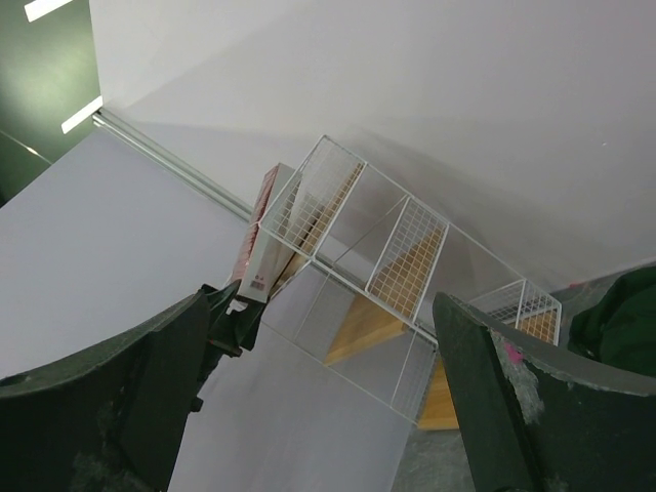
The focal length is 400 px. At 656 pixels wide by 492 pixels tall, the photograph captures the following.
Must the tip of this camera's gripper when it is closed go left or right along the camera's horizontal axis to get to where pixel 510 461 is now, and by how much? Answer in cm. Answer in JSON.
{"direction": "right", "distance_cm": 4.4}

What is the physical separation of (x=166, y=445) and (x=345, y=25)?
52.4 centimetres

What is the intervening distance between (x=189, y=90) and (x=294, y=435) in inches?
27.55

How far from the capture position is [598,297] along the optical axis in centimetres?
60.1

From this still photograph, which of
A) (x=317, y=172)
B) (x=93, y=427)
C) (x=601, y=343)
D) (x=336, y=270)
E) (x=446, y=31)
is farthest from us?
(x=336, y=270)

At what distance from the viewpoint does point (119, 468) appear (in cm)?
8.4

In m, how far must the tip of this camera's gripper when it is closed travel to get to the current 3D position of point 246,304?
0.423

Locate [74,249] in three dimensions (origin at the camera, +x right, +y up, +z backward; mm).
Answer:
(-500, -5, -788)

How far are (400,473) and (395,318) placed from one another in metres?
0.409

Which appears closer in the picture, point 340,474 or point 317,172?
point 317,172

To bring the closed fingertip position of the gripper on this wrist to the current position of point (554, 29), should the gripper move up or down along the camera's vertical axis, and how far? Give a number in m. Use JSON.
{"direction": "up", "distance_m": 0.243}

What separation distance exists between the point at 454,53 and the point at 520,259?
0.373m

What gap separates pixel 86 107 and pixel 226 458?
2708 millimetres

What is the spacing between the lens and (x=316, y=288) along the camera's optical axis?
0.945 meters

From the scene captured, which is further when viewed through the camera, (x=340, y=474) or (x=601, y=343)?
(x=340, y=474)

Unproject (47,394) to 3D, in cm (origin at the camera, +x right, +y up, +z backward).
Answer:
(-4.4, -2.3, -6.3)

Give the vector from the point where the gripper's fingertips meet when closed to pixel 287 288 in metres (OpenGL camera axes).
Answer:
(-0.087, -0.075, -0.771)

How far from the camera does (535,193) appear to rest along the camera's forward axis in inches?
22.19

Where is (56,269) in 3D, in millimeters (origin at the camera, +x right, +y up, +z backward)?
(-519, -43, -764)

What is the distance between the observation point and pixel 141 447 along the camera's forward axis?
0.094 meters

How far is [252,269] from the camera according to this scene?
1.716ft

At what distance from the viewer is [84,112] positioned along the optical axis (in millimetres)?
2621

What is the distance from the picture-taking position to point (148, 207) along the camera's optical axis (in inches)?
34.41

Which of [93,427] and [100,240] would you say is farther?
[100,240]

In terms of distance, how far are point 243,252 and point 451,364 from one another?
462mm

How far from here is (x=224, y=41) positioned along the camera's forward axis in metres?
0.611

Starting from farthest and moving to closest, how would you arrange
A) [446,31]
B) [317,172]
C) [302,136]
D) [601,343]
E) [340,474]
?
[340,474]
[302,136]
[317,172]
[601,343]
[446,31]
